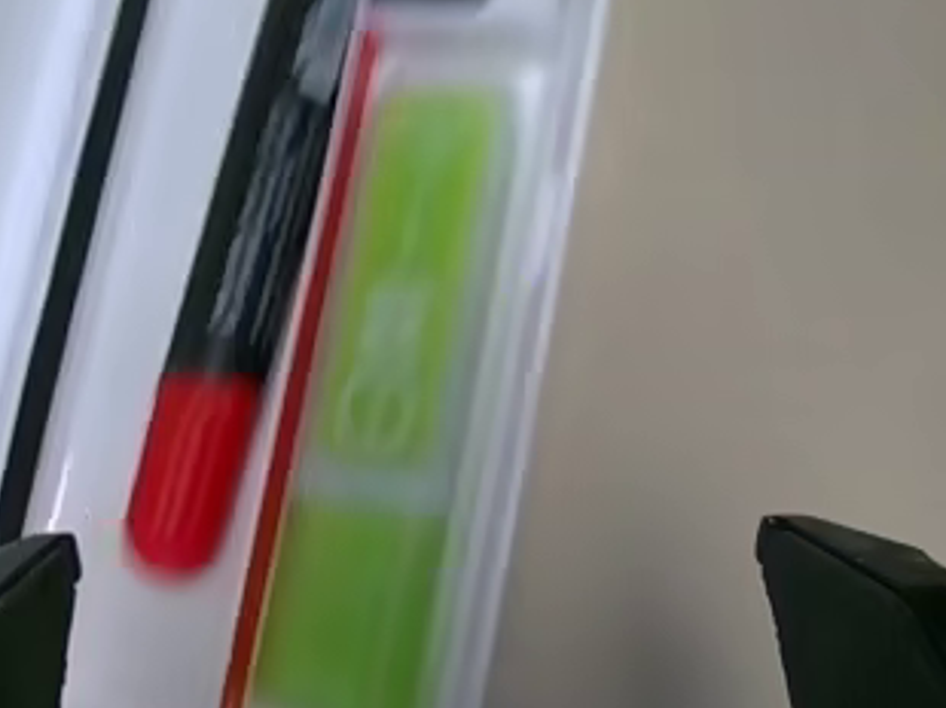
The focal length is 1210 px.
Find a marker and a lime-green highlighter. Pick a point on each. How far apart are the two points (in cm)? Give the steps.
Marker: pixel (245, 276), depth ≈ 20.2 cm
Lime-green highlighter: pixel (346, 657), depth ≈ 19.6 cm
Offset across the image ≈ 6.5 cm
Depth offset = 20.2 − 19.6 = 0.6 cm
Total distance = √(offset across the image² + depth offset²) = √(6.5² + 0.6²) = 6.5 cm
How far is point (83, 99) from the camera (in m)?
0.223
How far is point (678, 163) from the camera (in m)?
0.204
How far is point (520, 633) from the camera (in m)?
0.193
